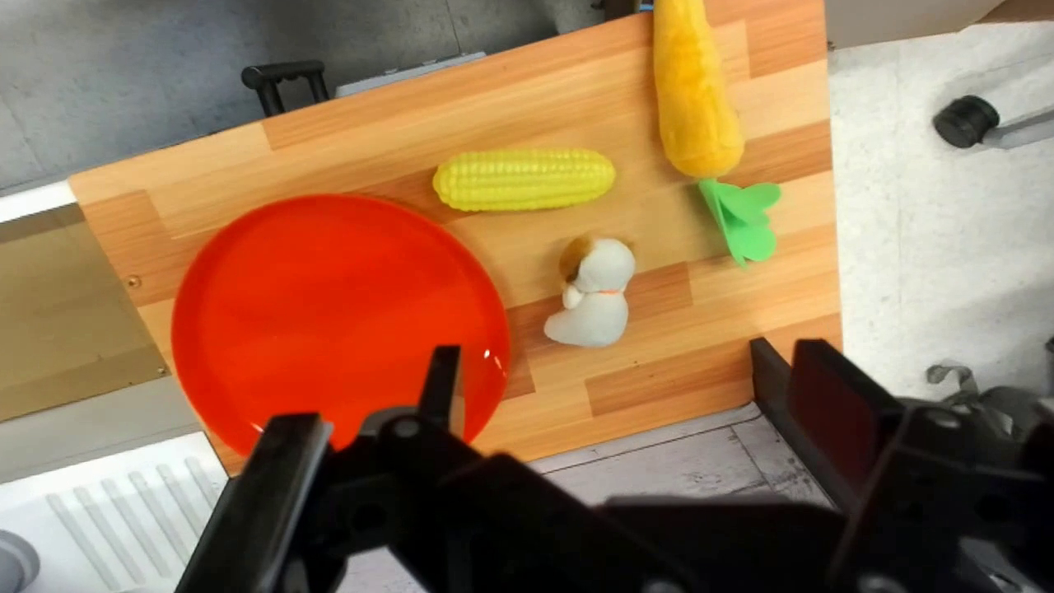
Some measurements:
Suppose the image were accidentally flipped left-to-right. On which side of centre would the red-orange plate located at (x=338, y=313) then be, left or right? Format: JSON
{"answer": "right"}

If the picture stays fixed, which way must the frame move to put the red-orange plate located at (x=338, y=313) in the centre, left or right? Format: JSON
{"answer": "left"}

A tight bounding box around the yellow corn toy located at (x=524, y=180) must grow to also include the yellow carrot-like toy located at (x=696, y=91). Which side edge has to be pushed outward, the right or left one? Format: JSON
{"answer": "right"}

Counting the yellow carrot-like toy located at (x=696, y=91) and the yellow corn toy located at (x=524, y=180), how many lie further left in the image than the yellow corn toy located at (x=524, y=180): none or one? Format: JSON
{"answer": "none"}

